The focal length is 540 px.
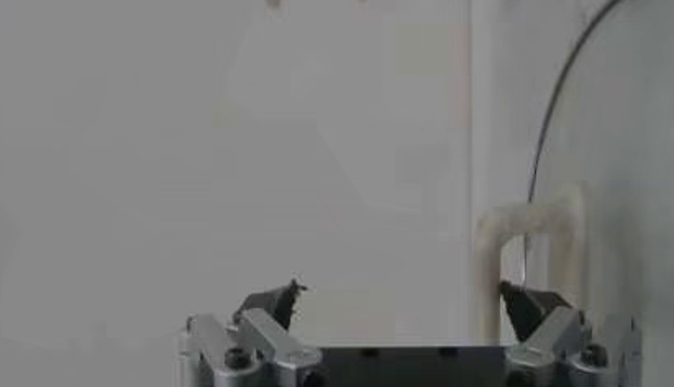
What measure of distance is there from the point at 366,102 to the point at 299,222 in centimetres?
15.3

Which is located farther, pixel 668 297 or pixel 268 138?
pixel 268 138

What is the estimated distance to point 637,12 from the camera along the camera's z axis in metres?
0.223

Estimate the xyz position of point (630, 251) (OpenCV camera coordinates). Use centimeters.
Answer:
(13.0, 2.6, 23.2)

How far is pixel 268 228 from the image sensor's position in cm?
59.8

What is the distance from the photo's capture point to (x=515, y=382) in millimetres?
149

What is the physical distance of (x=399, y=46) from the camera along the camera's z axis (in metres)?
0.605

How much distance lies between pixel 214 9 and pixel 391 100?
8.81 inches

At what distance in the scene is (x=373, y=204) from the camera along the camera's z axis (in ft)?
1.975

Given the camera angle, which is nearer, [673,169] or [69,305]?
[673,169]

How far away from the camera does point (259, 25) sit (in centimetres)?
60.5

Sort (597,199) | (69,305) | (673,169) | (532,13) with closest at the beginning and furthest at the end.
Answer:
(673,169)
(597,199)
(532,13)
(69,305)

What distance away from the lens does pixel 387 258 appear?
1.975 ft

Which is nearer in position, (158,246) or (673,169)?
(673,169)

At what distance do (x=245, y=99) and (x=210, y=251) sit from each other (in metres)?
0.170

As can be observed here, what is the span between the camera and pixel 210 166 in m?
0.593

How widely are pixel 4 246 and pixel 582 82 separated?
0.569m

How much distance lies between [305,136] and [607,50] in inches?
15.31

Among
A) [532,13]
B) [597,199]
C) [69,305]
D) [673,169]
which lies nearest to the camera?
[673,169]

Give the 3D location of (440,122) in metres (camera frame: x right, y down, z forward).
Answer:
(0.118, -0.081, 0.606)

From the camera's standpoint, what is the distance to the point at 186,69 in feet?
1.963

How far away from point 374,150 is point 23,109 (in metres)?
0.377

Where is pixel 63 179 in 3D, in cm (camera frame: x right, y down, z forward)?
(-28.6, -1.5, 58.3)
